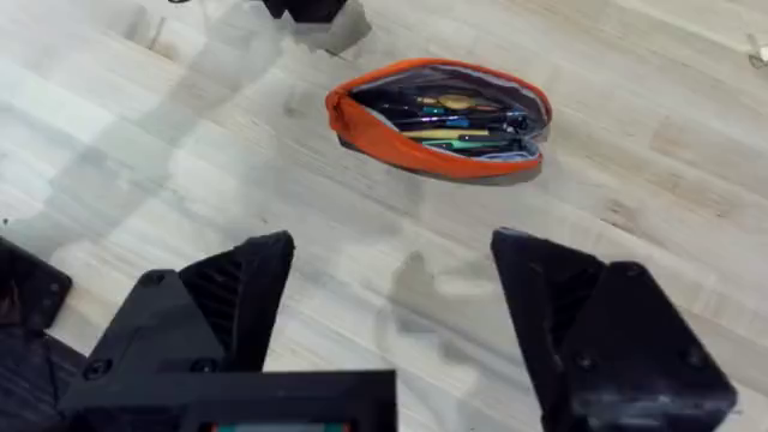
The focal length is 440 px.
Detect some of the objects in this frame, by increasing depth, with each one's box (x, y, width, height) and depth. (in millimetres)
orange pencil case: [325, 59, 227, 120], 454 mm
pen: [403, 128, 87, 11], 457 mm
pen: [421, 139, 88, 11], 459 mm

